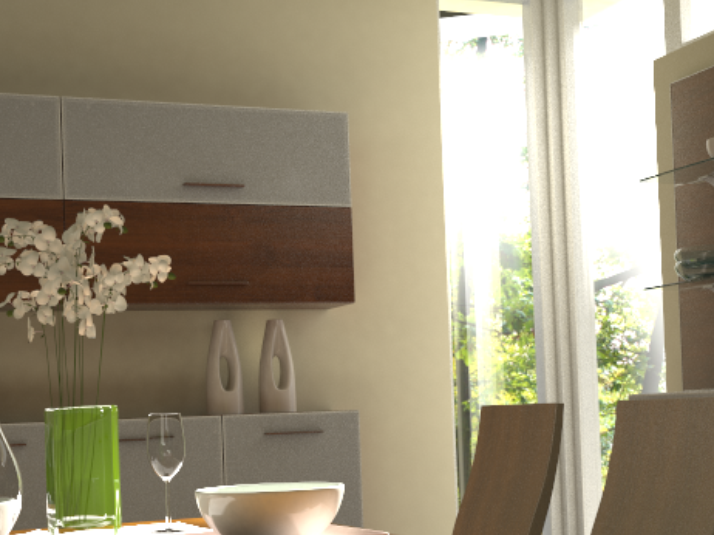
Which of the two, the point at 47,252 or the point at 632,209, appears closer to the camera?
the point at 47,252

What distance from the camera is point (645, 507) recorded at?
2.37 meters

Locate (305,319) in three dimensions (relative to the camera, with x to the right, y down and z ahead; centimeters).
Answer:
(-22, 22, 592)

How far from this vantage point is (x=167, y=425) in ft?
8.75

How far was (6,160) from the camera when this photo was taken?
5222mm

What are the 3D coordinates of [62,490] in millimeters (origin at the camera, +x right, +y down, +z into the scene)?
(-497, 378, 2326)

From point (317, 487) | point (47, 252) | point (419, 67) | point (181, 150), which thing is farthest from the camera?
point (419, 67)

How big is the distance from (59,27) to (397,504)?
2.44 metres

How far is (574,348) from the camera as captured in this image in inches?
251

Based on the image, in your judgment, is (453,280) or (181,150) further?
(453,280)

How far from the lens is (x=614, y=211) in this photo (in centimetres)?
610

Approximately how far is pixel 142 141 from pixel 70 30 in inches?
25.4

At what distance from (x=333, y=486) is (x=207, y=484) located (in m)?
3.34

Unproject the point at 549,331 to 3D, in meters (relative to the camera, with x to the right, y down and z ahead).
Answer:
(0.91, 0.30, 6.45)

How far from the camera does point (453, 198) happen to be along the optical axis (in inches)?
251

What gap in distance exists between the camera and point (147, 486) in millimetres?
5264

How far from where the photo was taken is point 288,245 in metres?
5.57

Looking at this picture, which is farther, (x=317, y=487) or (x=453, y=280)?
(x=453, y=280)

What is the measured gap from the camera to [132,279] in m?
2.42

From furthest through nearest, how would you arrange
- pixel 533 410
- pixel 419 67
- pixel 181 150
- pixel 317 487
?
pixel 419 67, pixel 181 150, pixel 533 410, pixel 317 487

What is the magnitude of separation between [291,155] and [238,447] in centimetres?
120

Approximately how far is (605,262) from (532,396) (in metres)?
0.73

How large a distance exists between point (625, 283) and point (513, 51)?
1.30m
